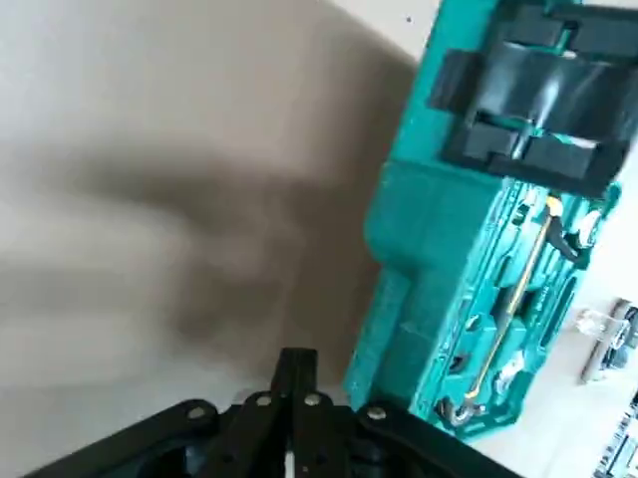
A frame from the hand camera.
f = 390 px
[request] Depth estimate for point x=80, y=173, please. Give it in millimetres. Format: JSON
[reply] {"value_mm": 179}
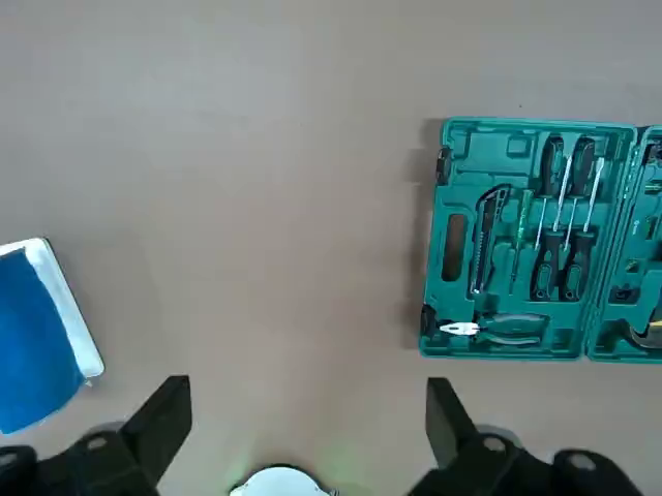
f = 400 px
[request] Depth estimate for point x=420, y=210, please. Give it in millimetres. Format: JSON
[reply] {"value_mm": 586}
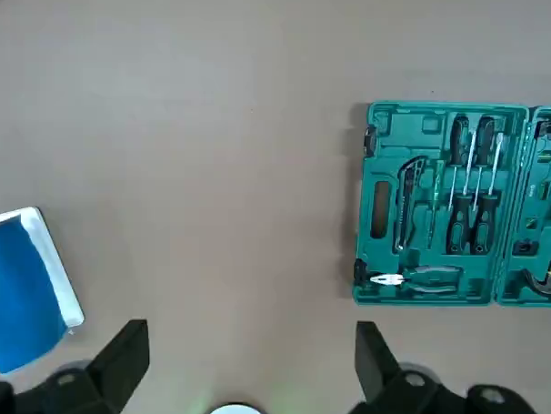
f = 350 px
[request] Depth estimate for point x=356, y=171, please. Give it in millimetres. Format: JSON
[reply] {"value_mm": 615}
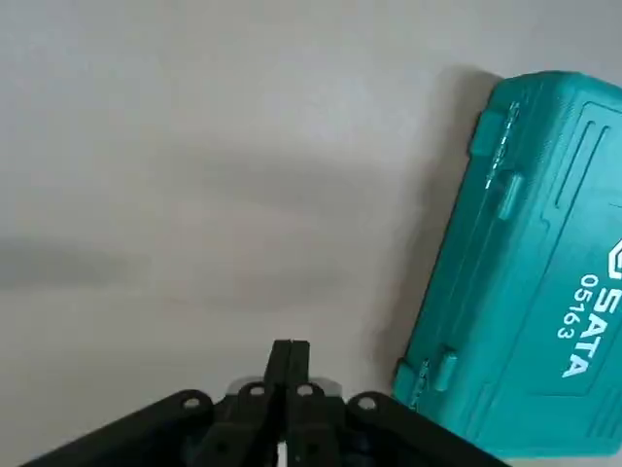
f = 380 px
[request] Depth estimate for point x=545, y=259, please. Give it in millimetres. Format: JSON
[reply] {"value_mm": 284}
